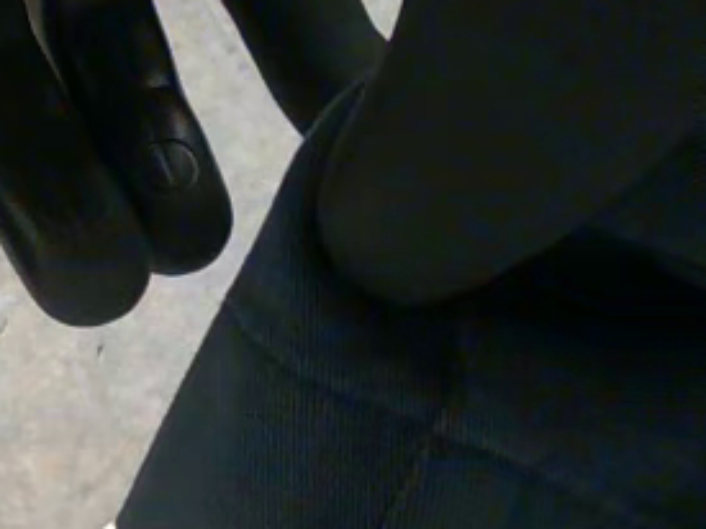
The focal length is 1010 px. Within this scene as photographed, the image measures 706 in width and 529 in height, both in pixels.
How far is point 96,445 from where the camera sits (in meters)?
0.662

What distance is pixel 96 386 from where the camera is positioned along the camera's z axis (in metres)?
0.658

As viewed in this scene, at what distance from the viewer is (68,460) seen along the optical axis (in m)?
0.655

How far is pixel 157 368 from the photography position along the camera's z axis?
672mm

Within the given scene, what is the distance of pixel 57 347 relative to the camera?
647 millimetres

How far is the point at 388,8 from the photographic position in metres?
0.704
